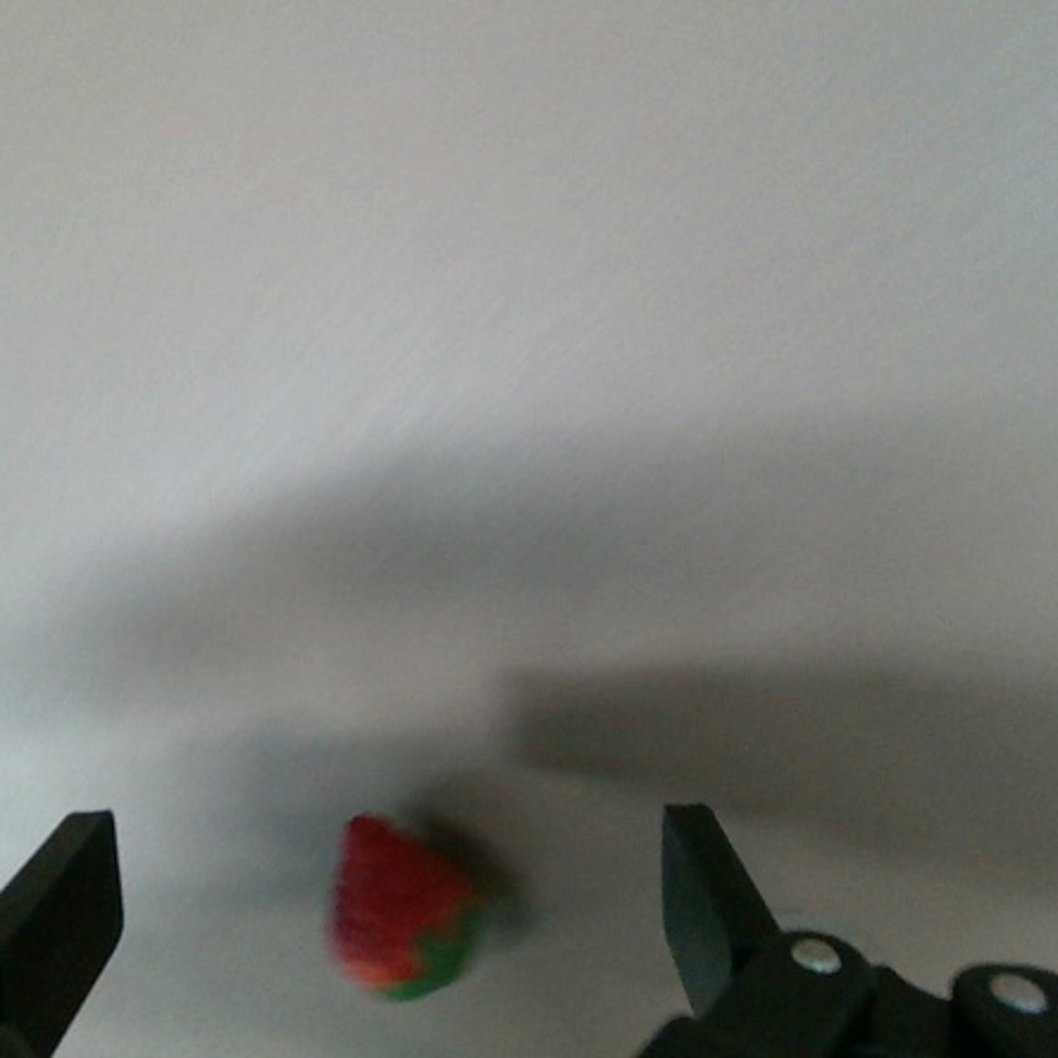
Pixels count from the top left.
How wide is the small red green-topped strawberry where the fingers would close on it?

I'd put it at 3.1 centimetres.

